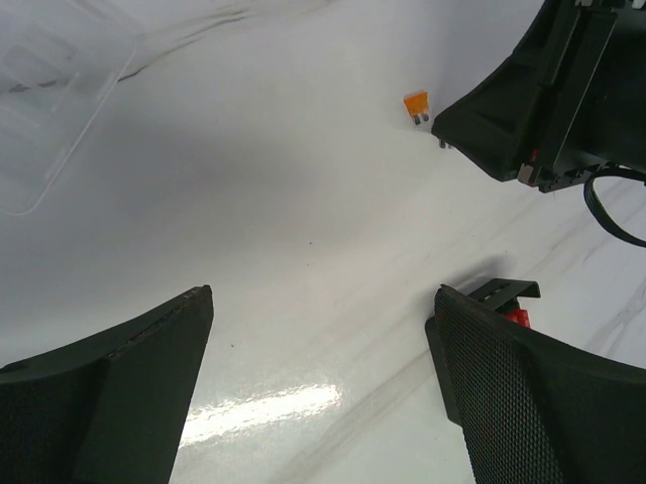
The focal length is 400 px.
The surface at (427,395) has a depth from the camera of 27.9 cm.
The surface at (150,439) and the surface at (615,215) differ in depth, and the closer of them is the surface at (150,439).
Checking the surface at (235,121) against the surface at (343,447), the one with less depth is the surface at (235,121).
